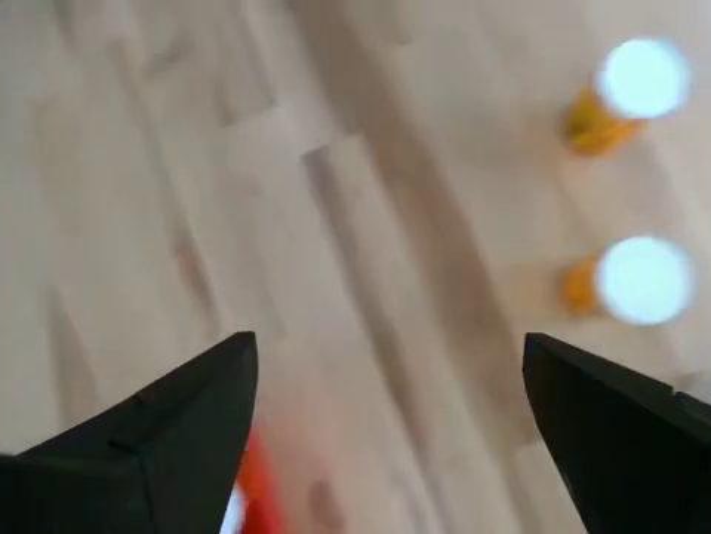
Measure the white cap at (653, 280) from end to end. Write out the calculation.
Actual size ≈ 4.9 cm
Edge pixels: (596, 280), (693, 280)
Apparent size = 693 - 596 = 97 px
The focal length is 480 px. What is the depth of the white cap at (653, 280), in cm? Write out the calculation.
Distance = focal length · actual size / apparent size = 480 · 4.9 / 97 = 24.2 cm
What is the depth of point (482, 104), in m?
0.33
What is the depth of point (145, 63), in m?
0.35
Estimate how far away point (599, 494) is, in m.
0.08
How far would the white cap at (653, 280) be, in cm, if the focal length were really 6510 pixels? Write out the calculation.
Distance = focal length · actual size / apparent size = 6510 · 4.9 / 97 = 328.9 cm
